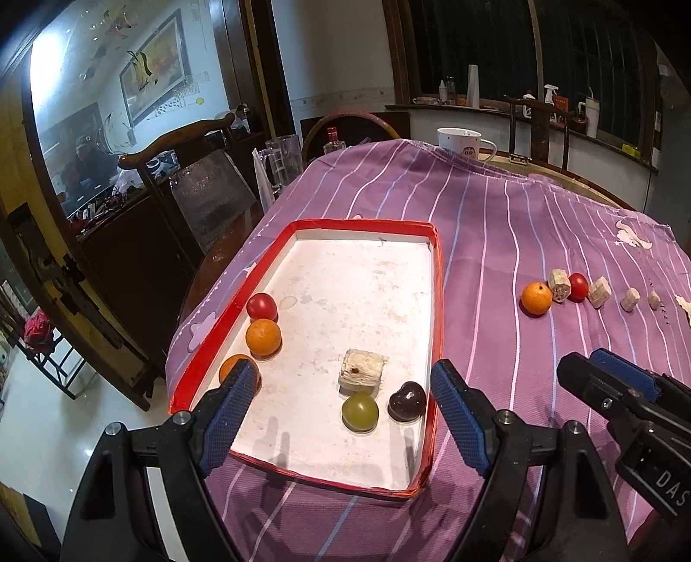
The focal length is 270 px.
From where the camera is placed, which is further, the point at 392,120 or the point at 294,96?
the point at 294,96

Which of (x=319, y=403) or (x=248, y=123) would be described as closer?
(x=319, y=403)

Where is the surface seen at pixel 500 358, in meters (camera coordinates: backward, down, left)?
(-0.201, 0.060, -0.138)

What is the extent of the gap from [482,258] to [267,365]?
27.2cm

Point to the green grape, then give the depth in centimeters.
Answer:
(359, 412), 16.8 centimeters

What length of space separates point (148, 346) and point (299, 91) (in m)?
1.897

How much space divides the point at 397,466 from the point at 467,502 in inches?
2.36

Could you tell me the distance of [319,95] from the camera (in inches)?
59.27

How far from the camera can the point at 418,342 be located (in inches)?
9.03

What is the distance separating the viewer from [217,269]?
1.396 ft

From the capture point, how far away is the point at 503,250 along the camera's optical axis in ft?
0.993

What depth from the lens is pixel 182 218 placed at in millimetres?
600

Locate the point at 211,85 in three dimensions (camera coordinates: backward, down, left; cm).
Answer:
(-104.8, -118.0, 76.5)

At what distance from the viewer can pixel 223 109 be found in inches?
47.76

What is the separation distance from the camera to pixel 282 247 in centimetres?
35.0

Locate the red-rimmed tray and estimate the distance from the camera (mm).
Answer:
[437, 303], 234 mm

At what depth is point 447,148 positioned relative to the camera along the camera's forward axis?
482 millimetres

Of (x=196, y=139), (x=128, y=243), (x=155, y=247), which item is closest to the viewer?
(x=196, y=139)

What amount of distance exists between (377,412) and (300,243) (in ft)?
0.893
